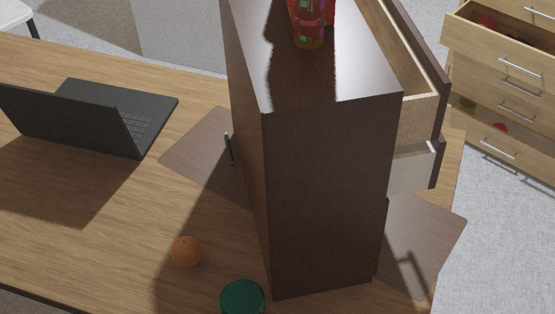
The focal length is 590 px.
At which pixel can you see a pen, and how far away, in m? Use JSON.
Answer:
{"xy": [229, 149], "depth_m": 1.386}

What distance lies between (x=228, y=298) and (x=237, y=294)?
1.9 centimetres

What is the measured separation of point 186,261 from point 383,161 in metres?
0.464

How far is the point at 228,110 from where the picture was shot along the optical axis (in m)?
1.492

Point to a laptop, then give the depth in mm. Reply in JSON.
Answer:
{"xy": [89, 116], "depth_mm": 1262}

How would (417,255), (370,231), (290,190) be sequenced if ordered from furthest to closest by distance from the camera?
(417,255), (370,231), (290,190)

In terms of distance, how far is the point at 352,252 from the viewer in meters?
1.056

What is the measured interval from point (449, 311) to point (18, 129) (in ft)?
4.499

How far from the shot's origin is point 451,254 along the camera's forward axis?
2.031 m

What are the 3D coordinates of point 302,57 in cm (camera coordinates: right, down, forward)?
(3.5, -14.1, 84.8)

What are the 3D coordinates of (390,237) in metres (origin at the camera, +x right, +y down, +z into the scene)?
(0.231, 0.164, 1.217)

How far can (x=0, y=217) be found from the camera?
1279 mm

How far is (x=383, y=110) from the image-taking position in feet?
2.665

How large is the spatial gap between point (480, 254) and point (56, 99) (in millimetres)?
1467

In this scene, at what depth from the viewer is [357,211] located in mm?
969

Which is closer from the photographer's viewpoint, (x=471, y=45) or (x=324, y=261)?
(x=324, y=261)

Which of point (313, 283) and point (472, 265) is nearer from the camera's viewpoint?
point (313, 283)

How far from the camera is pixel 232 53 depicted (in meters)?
1.068

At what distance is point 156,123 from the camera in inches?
57.09
